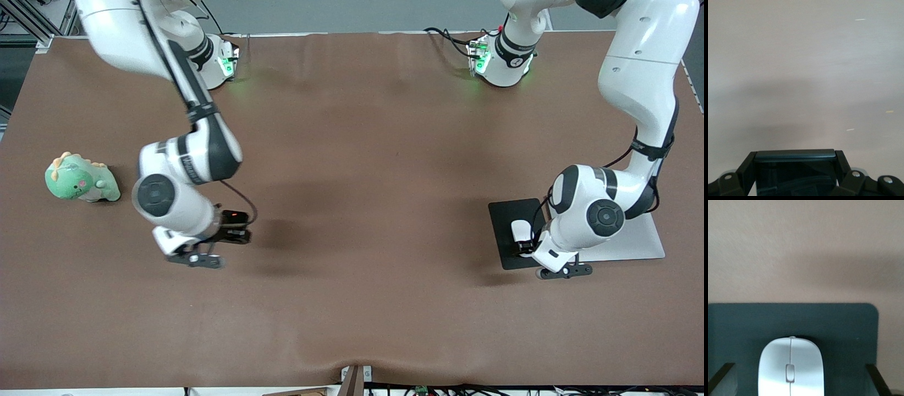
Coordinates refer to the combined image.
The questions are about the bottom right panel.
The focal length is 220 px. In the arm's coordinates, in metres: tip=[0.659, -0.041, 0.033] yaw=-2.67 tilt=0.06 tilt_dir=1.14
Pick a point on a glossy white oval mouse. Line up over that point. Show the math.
Glossy white oval mouse: pixel (790, 379)
Going straight down, the gripper lands at: (802, 365)
Offset right in the picture: about -0.011 m
Offset up in the picture: about -0.013 m
Picture right, in the arm's axes = (cos(yaw), sin(yaw)) = (cos(-2.67), sin(-2.67)) = (-0.891, -0.454)
Picture up, in the arm's axes = (-sin(yaw), cos(yaw)) = (0.454, -0.891)
Move = offset right * picture right + offset up * picture up = -0.011 * (-0.891, -0.454) + (-0.013) * (0.454, -0.891) = (0.004, 0.017) m
Goal = tip + move = (0.659, -0.041) + (0.004, 0.017) = (0.663, -0.024) m
Length of the move = sqrt(0.004^2 + 0.017^2) = 0.017 m
Lined up before the move (within 0.02 m)? 0.017 < 0.02, so yes
